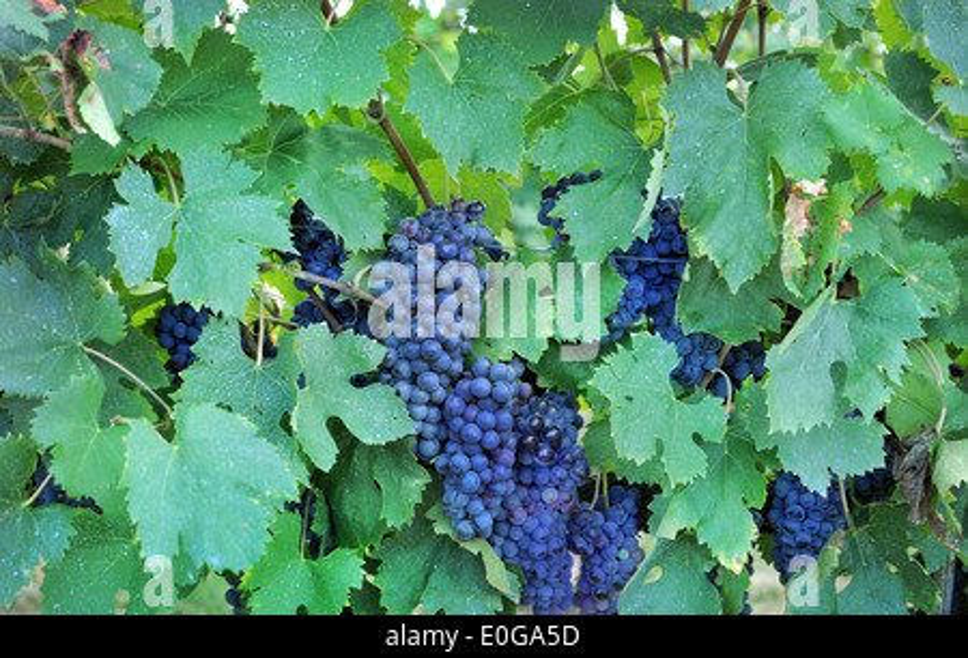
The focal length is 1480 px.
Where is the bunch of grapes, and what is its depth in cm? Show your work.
Location: (426, 325)
Opposite edges: (418, 454), (454, 201)
Apparent size = √((454 − 418)² + (454 − 201)²) = 256 px
True size ≈ 17.8 cm
Distance from the camera = focal length × true size ÷ apparent size = 1480 × 17.8 ÷ 256 = 102.9 cm
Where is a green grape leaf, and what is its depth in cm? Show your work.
Location: (741, 158)
Opposite edges: (730, 289), (766, 67)
Apparent size = √((766 − 730)² + (289 − 67)²) = 225 px
True size ≈ 15.3 cm
Distance from the camera = focal length × true size ÷ apparent size = 1480 × 15.3 ÷ 225 = 100.6 cm
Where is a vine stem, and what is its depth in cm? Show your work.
Location: (325, 282)
Opposite edges: (261, 263), (388, 306)
Apparent size = √((388 − 261)² + (306 − 263)²) = 134 px
True size ≈ 9.5 cm
Distance from the camera = focal length × true size ÷ apparent size = 1480 × 9.5 ÷ 134 = 104.9 cm
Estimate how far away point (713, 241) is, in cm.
99.8
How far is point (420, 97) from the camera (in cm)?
102.2
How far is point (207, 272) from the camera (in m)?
0.965
